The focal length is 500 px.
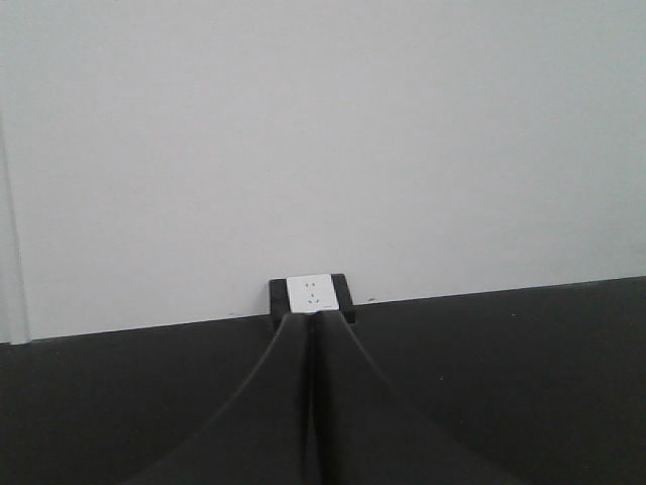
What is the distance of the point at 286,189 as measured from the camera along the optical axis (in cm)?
91.8

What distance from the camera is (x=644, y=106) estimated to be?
3.311 feet

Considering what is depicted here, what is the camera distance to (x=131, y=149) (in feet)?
2.801

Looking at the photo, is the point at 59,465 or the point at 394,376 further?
the point at 394,376

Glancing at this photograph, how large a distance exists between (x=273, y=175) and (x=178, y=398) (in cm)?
41.3

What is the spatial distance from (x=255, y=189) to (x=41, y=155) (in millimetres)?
357

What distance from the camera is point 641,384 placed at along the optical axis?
0.666 m

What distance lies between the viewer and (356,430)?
6.9 centimetres

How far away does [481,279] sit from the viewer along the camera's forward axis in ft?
3.386

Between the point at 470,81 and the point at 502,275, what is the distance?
401 millimetres

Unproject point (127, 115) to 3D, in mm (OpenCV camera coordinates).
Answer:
(-310, -176, 841)

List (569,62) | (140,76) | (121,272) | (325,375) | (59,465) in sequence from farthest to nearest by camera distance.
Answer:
(569,62) → (121,272) → (140,76) → (59,465) → (325,375)

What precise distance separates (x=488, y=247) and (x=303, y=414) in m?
1.001

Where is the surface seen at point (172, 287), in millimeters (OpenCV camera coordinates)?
(-257, 124, 916)

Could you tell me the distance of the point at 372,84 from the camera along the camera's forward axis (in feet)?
2.960

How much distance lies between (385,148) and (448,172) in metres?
0.139

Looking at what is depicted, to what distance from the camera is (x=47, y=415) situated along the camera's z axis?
648 mm

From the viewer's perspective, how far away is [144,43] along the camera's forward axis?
822 mm

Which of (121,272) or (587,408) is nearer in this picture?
(587,408)

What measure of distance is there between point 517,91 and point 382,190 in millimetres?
318

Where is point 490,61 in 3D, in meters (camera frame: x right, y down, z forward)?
(0.331, -0.295, 0.930)

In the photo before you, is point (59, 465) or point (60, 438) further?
point (60, 438)

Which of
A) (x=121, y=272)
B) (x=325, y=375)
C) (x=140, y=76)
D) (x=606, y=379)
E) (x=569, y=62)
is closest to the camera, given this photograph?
(x=325, y=375)
